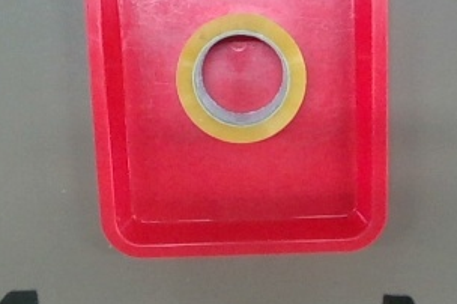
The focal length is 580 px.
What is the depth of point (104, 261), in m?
0.576
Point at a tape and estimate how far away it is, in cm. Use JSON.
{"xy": [223, 124], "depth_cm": 50.6}
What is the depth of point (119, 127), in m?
0.547
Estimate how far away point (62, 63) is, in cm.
55.0
